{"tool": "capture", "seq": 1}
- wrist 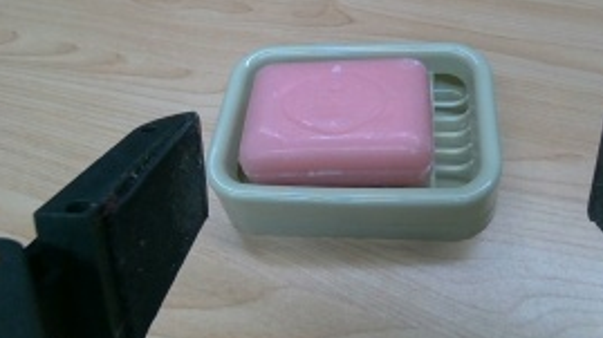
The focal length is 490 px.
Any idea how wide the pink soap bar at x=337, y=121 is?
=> roughly 7.6 centimetres
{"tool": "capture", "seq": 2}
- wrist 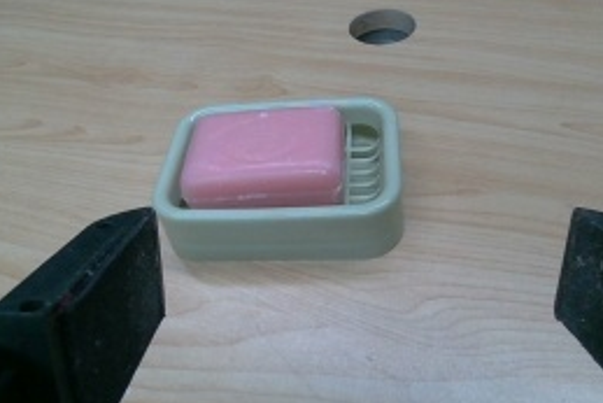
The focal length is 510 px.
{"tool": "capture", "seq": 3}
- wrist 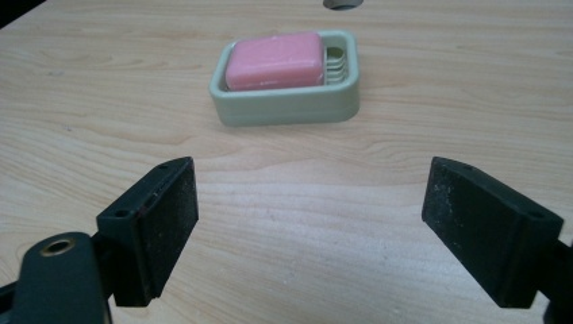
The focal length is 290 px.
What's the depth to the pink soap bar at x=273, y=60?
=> roughly 23.0 centimetres
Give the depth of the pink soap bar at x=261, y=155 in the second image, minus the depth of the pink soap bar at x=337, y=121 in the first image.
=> 4.5 centimetres
